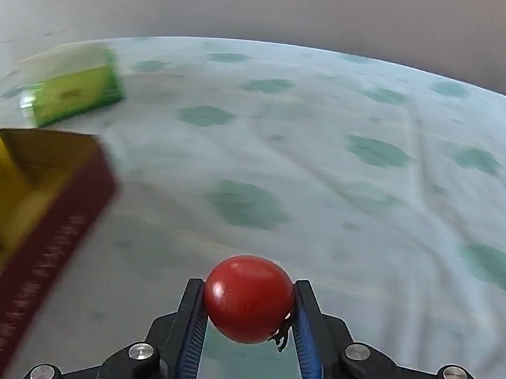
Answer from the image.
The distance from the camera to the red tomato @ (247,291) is 10.2 centimeters.
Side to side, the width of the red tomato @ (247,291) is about 2.9 centimeters.
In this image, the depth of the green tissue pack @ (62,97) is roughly 35.7 centimeters.
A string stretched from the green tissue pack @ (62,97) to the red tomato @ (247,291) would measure 38.1 centimeters.
